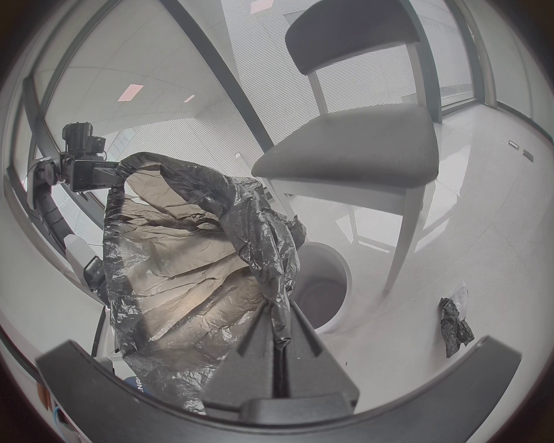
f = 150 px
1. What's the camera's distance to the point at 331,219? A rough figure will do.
Roughly 71 cm
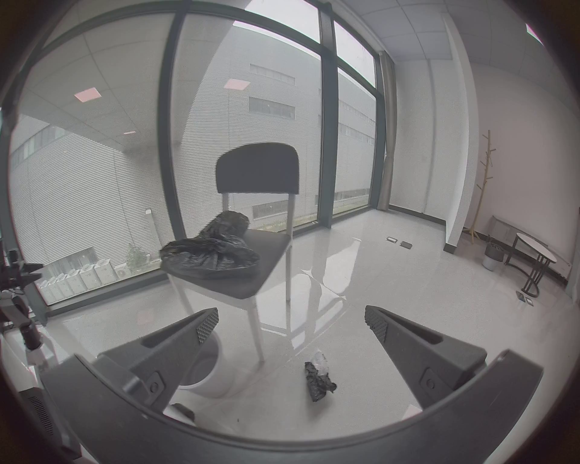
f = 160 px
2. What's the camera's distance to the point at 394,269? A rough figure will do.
Roughly 107 cm
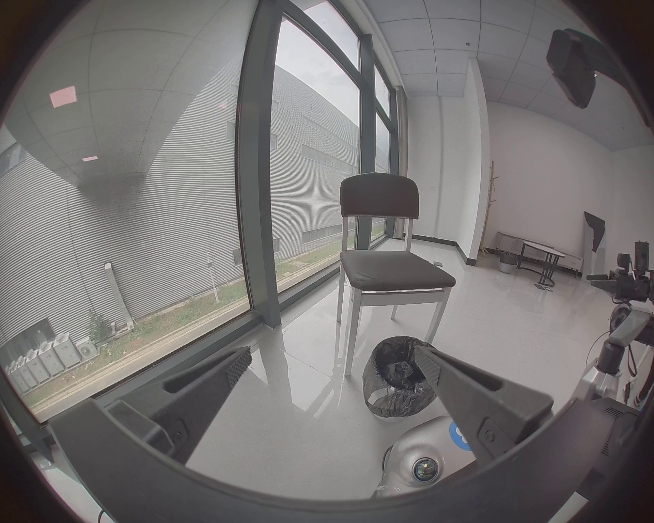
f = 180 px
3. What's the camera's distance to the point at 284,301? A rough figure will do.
Roughly 107 cm
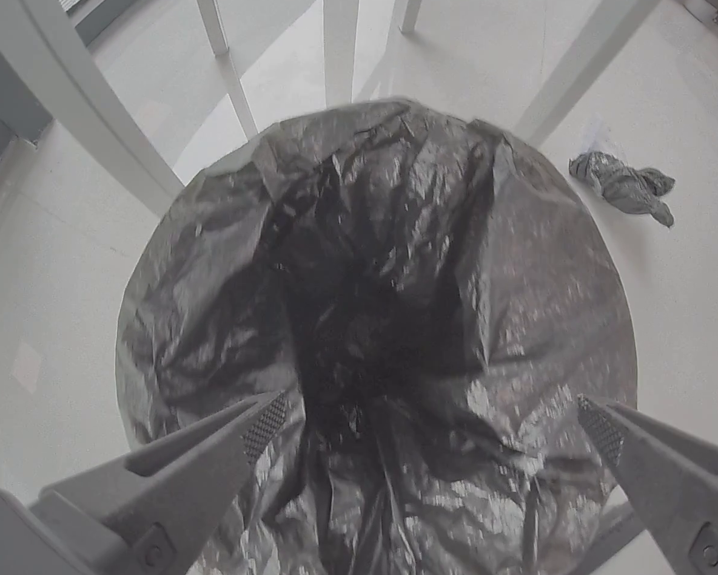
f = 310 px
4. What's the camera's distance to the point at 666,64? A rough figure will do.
Roughly 52 cm
